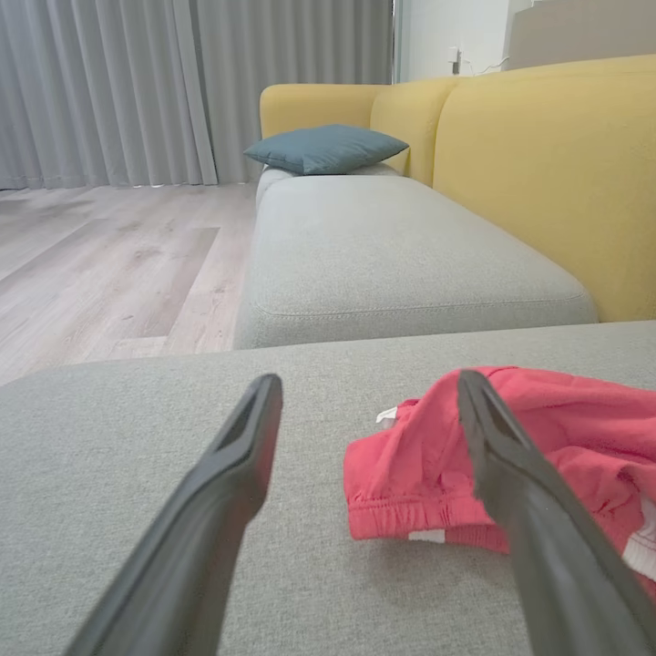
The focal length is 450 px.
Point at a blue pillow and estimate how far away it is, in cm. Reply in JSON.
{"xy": [333, 148], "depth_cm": 162.4}
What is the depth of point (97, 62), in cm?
302.9
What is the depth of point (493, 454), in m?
0.083
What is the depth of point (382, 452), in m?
0.232
